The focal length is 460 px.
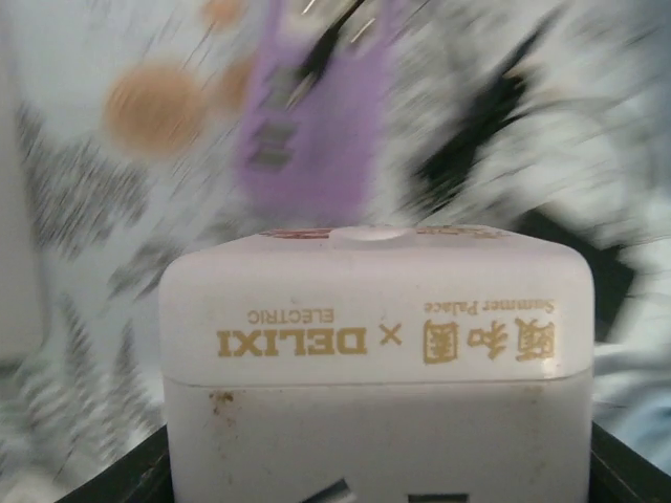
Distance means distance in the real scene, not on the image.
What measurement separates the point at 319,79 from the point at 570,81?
121 mm

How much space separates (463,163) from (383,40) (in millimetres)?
58

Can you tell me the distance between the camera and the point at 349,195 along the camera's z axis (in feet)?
0.53

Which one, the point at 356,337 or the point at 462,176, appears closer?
the point at 356,337

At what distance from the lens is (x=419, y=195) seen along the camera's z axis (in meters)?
0.19

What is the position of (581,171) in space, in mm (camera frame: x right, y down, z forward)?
(111, -36, 196)

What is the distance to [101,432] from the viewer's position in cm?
18.1

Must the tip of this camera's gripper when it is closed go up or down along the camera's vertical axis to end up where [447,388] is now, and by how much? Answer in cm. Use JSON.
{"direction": "up", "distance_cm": 1.8}

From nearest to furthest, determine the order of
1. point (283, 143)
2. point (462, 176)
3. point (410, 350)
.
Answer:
point (410, 350) → point (283, 143) → point (462, 176)

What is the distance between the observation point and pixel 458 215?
192 millimetres

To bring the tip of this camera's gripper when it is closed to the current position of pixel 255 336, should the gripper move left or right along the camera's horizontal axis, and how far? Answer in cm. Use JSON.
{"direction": "left", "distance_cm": 1.9}

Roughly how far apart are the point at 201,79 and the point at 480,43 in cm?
12.6

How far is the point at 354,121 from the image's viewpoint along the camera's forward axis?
166mm

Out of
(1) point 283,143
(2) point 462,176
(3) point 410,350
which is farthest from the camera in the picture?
(2) point 462,176

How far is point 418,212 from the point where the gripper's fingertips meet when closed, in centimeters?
11.3

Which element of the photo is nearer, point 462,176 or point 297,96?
point 297,96

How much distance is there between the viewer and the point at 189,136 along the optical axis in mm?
196

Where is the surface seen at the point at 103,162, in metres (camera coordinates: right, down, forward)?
(-0.096, -0.037, 0.195)

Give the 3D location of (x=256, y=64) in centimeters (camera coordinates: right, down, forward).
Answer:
(-2.9, -6.9, 16.8)

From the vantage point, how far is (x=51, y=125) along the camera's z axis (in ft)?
0.65

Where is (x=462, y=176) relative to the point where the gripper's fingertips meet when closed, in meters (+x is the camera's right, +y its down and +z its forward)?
(0.044, -0.066, 0.092)

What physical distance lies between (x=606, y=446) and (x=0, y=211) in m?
0.20

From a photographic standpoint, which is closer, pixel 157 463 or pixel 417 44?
pixel 157 463

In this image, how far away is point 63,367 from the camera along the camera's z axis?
184mm

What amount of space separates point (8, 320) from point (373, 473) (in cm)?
16.2

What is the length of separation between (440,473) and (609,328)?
0.14m

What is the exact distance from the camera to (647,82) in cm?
20.0
